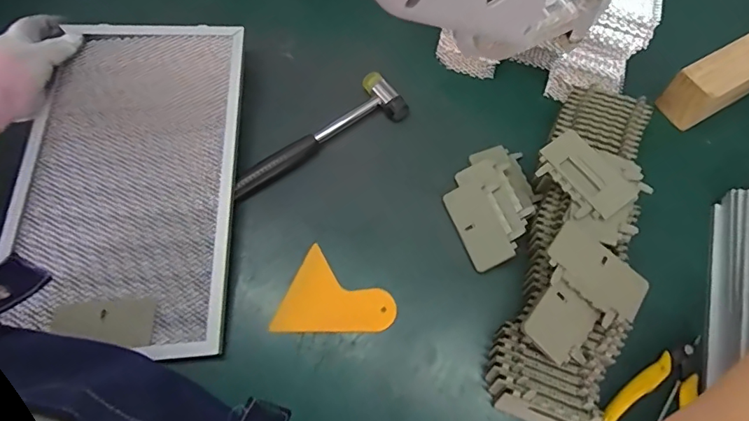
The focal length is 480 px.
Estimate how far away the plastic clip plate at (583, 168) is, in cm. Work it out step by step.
Opposite edges: (551, 141), (623, 207)
Real size ≈ 9.0 cm
Size in pixels = √((623 − 551)² + (207 − 141)²) = 98 px
Distance = focal length × real size / size in pixels = 480 × 9.0 / 98 = 44.1 cm
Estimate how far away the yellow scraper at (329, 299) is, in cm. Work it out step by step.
Opposite edges: (273, 316), (396, 315)
Real size ≈ 11.4 cm
Size in pixels = √((396 − 273)² + (316 − 315)²) = 123 px
Distance = focal length × real size / size in pixels = 480 × 11.4 / 123 = 44.5 cm
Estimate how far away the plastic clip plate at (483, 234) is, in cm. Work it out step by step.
Opposite edges: (460, 186), (499, 264)
Real size ≈ 8.7 cm
Size in pixels = √((499 − 460)² + (264 − 186)²) = 87 px
Distance = focal length × real size / size in pixels = 480 × 8.7 / 87 = 48.0 cm
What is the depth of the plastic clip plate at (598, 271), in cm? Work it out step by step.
Opposite edges: (554, 239), (639, 309)
Real size ≈ 9.2 cm
Size in pixels = √((639 − 554)² + (309 − 239)²) = 110 px
Distance = focal length × real size / size in pixels = 480 × 9.2 / 110 = 40.1 cm
